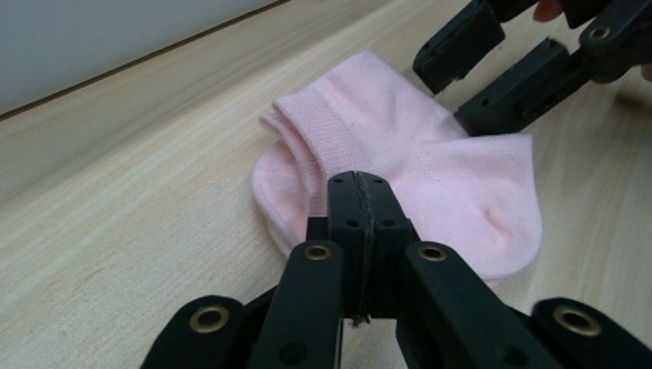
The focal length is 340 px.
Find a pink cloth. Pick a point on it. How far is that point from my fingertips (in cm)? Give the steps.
Where the fingertips would meet: at (354, 206), depth ≈ 11.4 cm
Pink cloth: at (360, 123), depth ≈ 11.3 cm
Forward = object depth - fingertip depth = 11.3 - 11.4 = -0.1 cm
Right of the fingertips ≈ 0.2 cm
Down from the fingertips ≈ -2.8 cm
Total distance = sqrt(forward^2 + right^2 + down^2) = sqrt((-0.1)^2 + 0.2^2 + (-2.8)^2) = 2.8 cm
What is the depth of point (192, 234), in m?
0.115
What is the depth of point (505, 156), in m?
0.115
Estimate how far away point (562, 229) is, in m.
0.137
